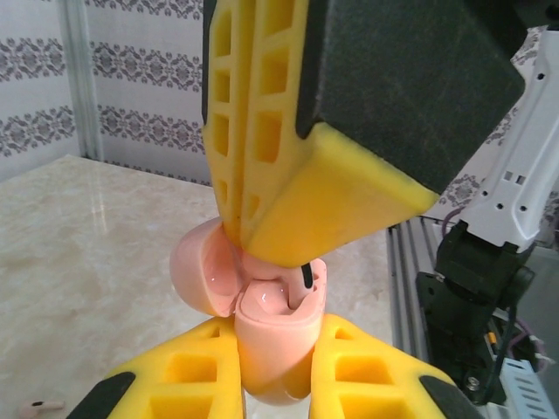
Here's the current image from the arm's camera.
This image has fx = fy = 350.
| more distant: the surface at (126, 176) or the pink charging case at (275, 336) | the surface at (126, 176) |
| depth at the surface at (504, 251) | 33.3 cm |
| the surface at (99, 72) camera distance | 75.0 cm |
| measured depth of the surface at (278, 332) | 7.2 cm |
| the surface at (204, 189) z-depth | 69.8 cm |
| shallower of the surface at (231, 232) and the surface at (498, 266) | the surface at (231, 232) |
